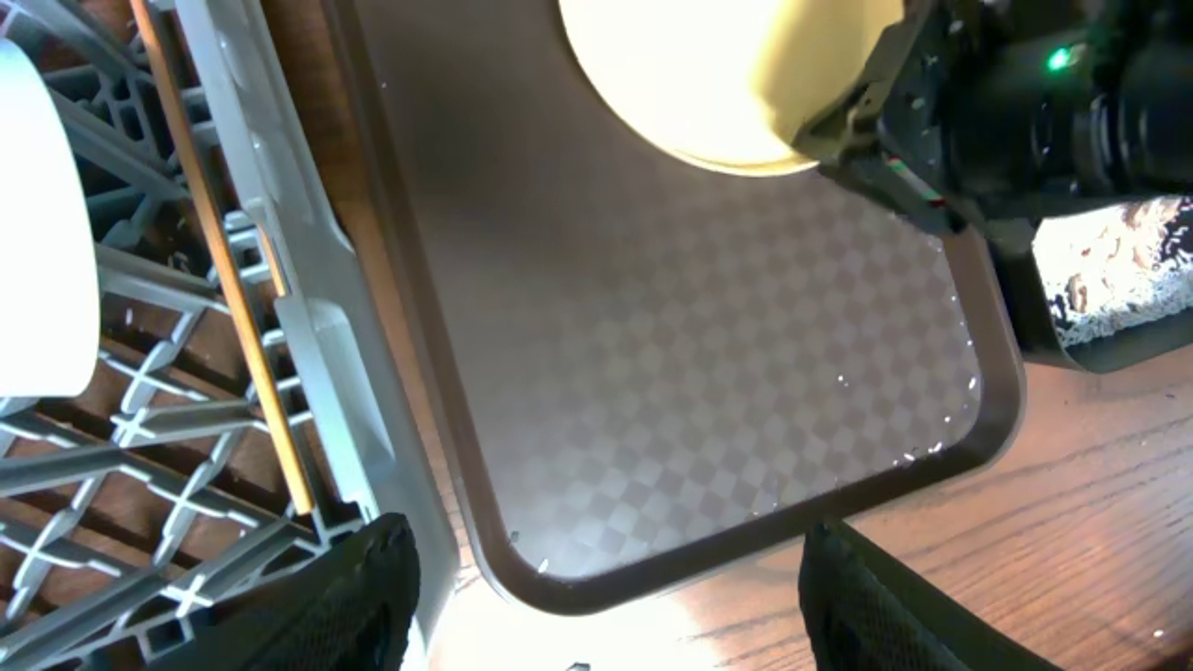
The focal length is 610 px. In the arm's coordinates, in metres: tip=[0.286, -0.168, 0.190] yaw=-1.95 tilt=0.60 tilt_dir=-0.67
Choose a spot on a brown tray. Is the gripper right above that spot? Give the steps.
Brown tray: at (718, 364)
Going straight down, the gripper lands at: (517, 453)
Gap right in the image ≈ 0.100 m
Gap up in the image ≈ 0.044 m
Image right, in the arm's axes = (cos(yaw), sin(yaw)) = (cos(-1.95), sin(-1.95)) = (-0.370, -0.929)
Image up, in the arm's axes = (-sin(yaw), cos(yaw)) = (0.929, -0.370)
Move = gap right * image right + gap up * image up = 0.100 * (-0.370, -0.929) + 0.044 * (0.929, -0.370) = (0.004, -0.109) m
New position = tip + move = (0.286, -0.168) + (0.004, -0.109) = (0.290, -0.277) m
Distance to move = sqrt(0.004^2 + (-0.109)^2) = 0.109 m
Lined up (within 0.02 m)? 0.109 >= 0.02, so no
